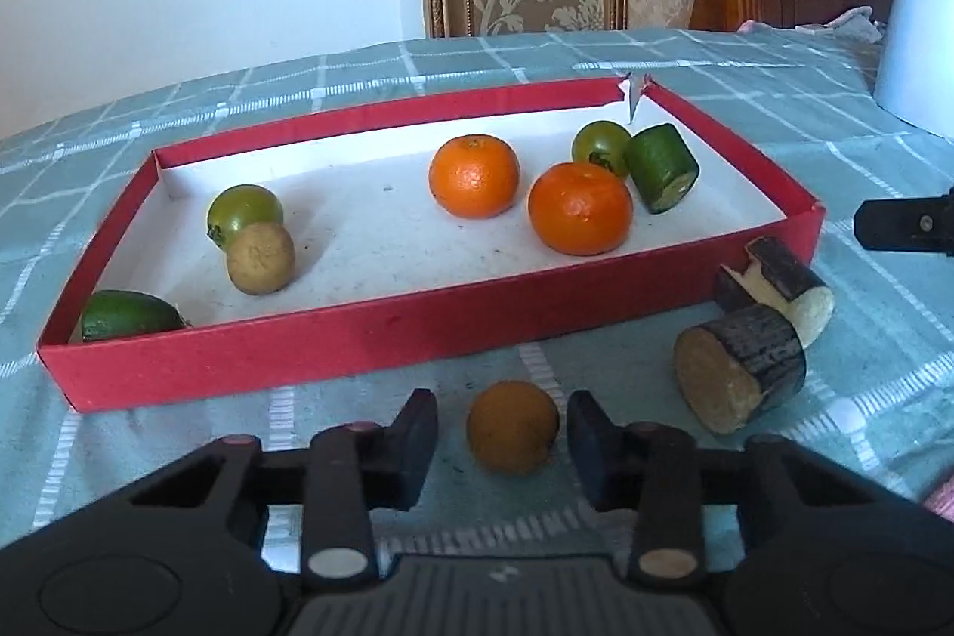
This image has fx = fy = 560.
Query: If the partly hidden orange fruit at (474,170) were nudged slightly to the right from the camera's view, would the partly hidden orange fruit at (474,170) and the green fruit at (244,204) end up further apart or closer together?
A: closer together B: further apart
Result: B
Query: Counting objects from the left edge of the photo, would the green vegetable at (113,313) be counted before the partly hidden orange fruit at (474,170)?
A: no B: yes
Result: B
